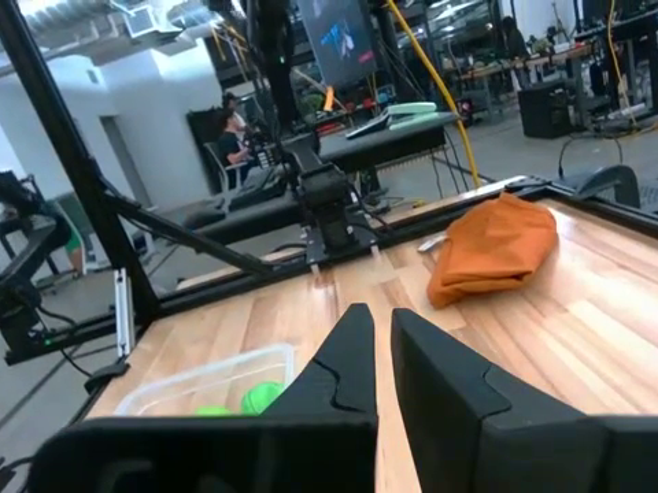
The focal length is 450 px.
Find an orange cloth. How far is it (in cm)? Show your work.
Pixel: (501, 241)
Edges: (439, 259), (555, 229)
Span in the image = sqrt((555 - 439)^2 + (259 - 229)^2) = 120 px
True span: about 15.5 cm
Distance from the camera = focal length * true span / span in the image = 450 * 15.5 / 120 = 58.1 cm
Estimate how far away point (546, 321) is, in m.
0.44
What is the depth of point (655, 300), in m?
0.42
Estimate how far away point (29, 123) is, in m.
4.32
